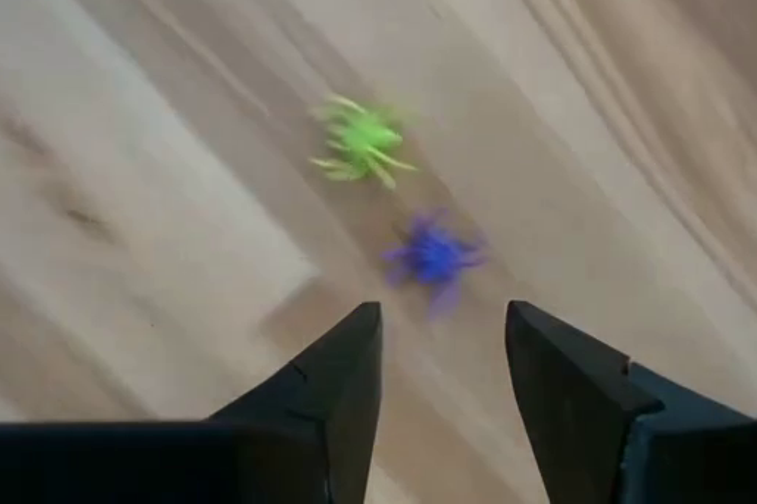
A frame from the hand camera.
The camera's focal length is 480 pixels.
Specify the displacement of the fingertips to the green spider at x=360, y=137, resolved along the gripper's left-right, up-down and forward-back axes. left by 0.024 m; up by 0.033 m; forward by 0.059 m
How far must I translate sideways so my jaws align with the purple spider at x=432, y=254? left by 0.001 m
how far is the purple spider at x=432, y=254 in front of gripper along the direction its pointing approx. 0.051 m
